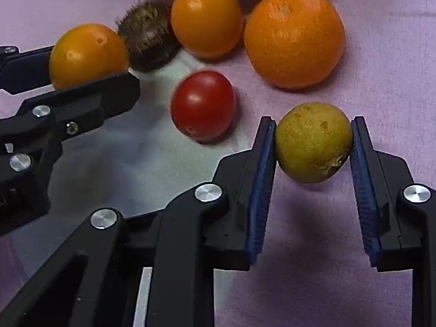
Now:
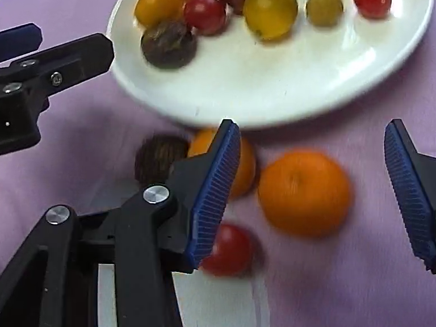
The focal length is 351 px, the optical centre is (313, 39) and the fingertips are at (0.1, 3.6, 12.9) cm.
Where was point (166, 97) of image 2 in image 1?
out of view
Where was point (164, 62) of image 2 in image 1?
out of view
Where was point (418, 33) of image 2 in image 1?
out of view
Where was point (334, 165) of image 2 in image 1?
[324, 1]
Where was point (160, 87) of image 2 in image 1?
out of view
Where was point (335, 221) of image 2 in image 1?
[327, 64]
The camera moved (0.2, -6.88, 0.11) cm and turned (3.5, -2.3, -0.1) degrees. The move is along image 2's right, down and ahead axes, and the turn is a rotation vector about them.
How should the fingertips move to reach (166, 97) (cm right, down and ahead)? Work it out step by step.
In image 1: out of view, so can't triangulate
Estimated depth ≈ 21.4 cm
Right of the camera ≈ -9.7 cm
Down from the camera ≈ 3.9 cm
Offset = (right, down, depth) - fingertips = (-9.7, 3.9, 21.4) - (0.1, 3.6, 12.9) = (-9.8, 0.3, 8.5) cm
Would closing now pinch that exact spot? no
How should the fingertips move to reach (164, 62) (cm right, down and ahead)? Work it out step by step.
In image 1: out of view, so can't triangulate
Estimated depth ≈ 23.4 cm
Right of the camera ≈ -10.6 cm
Down from the camera ≈ 1.6 cm
Offset = (right, down, depth) - fingertips = (-10.6, 1.6, 23.4) - (0.1, 3.6, 12.9) = (-10.7, -2.0, 10.5) cm
Would closing now pinch that exact spot? no
